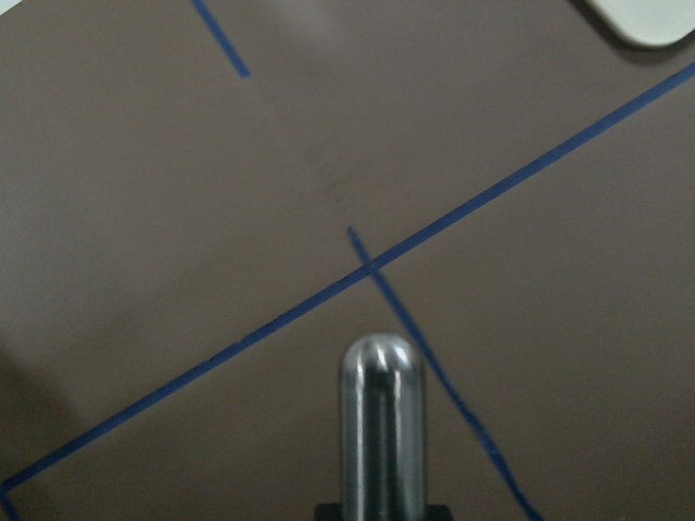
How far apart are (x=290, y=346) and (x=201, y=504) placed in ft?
0.500

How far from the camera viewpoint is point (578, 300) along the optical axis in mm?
415

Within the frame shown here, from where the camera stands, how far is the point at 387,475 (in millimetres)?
111

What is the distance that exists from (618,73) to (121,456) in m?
0.540

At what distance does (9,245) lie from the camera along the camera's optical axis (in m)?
0.464

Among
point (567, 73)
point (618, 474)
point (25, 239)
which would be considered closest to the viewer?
point (618, 474)

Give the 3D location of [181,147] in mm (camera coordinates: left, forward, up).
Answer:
(150, 457, 105)

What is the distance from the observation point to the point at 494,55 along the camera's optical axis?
439 mm

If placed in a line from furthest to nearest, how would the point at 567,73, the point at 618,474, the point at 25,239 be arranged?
the point at 25,239 > the point at 567,73 > the point at 618,474

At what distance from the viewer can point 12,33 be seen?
19.08 inches

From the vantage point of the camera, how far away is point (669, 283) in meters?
0.410

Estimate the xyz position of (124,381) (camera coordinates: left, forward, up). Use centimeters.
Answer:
(19.7, 44.4, -10.4)

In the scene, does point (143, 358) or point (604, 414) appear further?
point (143, 358)

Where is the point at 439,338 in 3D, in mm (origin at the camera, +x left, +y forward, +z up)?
(-76, 424, -63)

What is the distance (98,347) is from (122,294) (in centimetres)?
5.1

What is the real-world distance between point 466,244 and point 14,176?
41.9cm

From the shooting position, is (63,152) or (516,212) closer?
(516,212)

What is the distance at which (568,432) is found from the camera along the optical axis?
407mm

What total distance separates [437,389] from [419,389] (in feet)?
1.017

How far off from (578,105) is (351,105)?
0.194 meters

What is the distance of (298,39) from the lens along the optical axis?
0.458 metres

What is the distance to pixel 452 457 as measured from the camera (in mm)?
415

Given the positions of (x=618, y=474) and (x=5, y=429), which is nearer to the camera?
(x=618, y=474)
